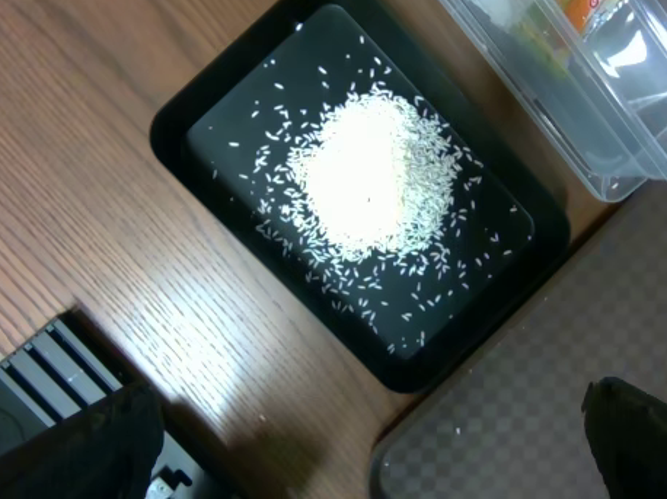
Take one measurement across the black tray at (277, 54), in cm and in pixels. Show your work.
Physical size ≈ 30.2 cm
Edges: (233, 43), (497, 325)
Size in pixels = √((497 - 233)² + (325 - 43)²) = 386 px
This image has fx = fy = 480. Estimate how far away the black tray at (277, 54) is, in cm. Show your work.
Distance = focal length · physical size / size in pixels = 480 · 30.2 / 386 = 37.6 cm
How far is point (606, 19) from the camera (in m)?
0.341
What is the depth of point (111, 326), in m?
0.361
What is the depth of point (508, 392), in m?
0.392
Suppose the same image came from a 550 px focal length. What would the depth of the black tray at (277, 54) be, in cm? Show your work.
Distance = focal length · physical size / size in pixels = 550 · 30.2 / 386 = 43.0 cm
